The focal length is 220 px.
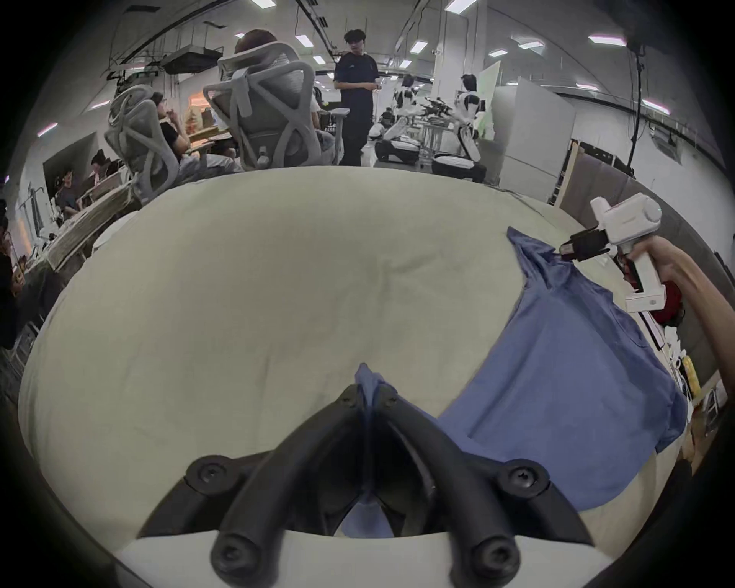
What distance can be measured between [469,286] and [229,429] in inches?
12.07

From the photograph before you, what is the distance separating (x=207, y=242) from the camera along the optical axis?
313 mm

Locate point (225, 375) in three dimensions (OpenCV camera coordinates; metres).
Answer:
(-0.127, 0.072, 0.159)

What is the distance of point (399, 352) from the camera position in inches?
7.66

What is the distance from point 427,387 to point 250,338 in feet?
0.556

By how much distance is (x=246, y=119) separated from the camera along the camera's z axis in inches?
24.99

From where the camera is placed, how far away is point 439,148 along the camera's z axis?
2778mm

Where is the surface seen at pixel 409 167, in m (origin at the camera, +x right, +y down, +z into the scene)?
(0.615, -1.880, 2.850)

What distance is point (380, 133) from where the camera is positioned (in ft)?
10.051

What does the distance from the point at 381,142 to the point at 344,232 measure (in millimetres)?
3366

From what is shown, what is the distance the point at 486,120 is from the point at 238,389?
151.37 inches

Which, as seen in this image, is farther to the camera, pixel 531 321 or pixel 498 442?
pixel 531 321

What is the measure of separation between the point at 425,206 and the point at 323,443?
1.634ft

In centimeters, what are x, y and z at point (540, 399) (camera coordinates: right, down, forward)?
(16.7, 10.2, 15.3)

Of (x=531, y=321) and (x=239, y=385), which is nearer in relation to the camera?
(x=239, y=385)

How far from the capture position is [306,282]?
0.832 ft

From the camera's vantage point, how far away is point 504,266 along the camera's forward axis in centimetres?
31.9

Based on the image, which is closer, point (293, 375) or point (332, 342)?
point (293, 375)

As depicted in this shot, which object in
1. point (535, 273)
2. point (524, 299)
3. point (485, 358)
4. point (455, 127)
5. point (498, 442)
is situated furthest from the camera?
point (455, 127)

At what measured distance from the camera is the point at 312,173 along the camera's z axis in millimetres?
637

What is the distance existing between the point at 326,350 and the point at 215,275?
199 millimetres

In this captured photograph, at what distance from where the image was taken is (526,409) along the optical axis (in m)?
0.147

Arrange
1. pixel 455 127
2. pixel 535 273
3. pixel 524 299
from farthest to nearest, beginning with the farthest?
pixel 455 127 → pixel 535 273 → pixel 524 299
